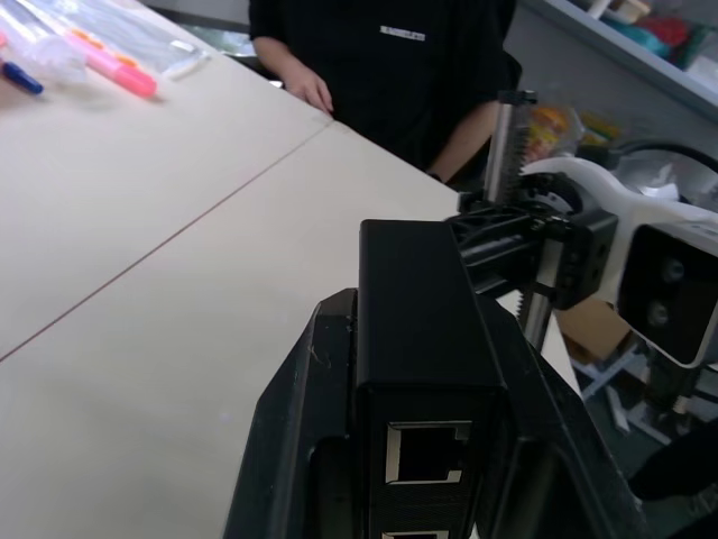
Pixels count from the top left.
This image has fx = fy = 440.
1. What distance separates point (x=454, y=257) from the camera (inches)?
3.2 in
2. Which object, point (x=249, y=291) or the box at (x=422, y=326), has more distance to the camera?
Point (x=249, y=291)
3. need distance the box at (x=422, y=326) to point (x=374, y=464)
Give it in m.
0.021 m
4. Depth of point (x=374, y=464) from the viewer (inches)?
2.5 in
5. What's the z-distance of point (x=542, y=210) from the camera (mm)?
168 mm
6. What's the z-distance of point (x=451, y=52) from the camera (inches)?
33.3 in
